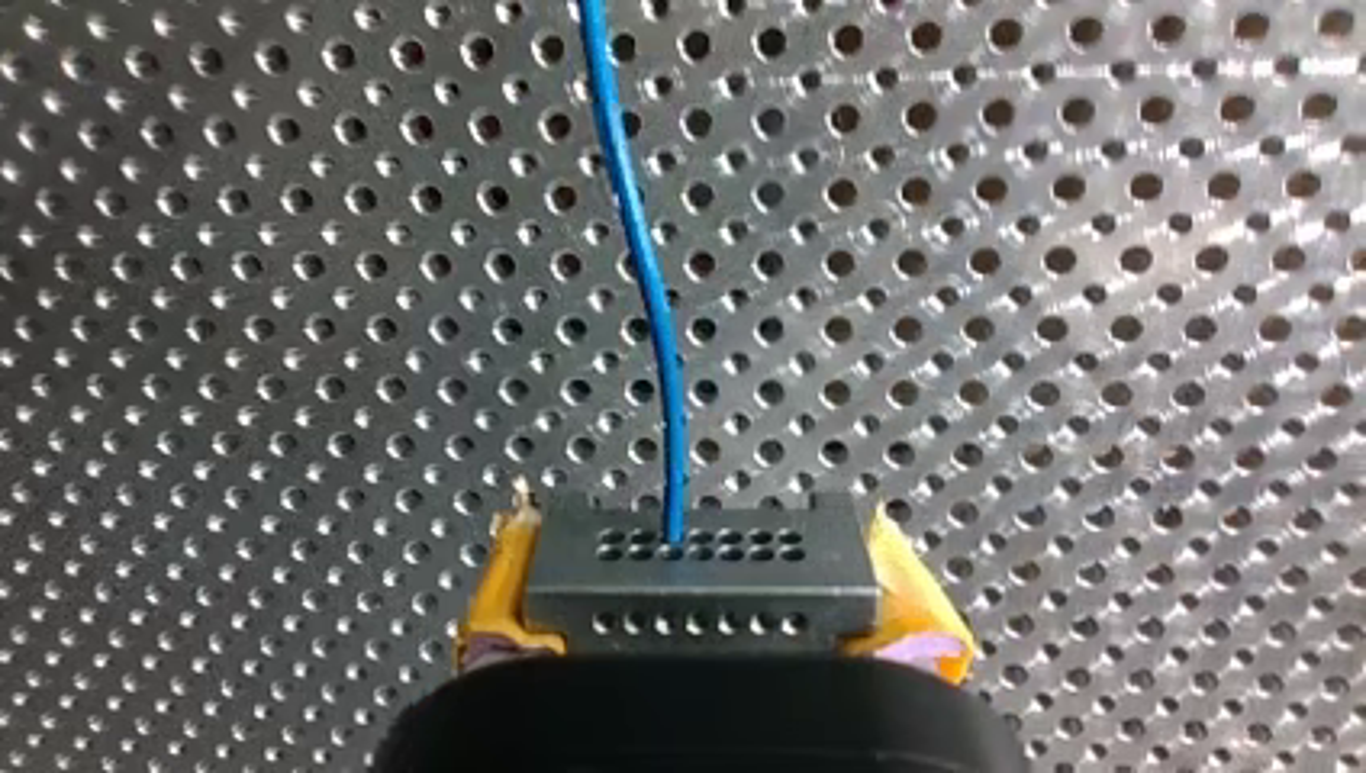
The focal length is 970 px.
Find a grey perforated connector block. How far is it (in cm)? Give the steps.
Location: (761, 587)
Edge pixels: (529, 574), (871, 574)
Size in pixels = 871 − 529 = 342 px
Physical size ≈ 4.3 cm
Distance from the camera = focal length × physical size / size in pixels = 970 × 4.3 / 342 = 12.2 cm
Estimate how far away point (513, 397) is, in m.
0.309
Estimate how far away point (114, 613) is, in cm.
35.7
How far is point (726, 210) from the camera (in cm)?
27.6
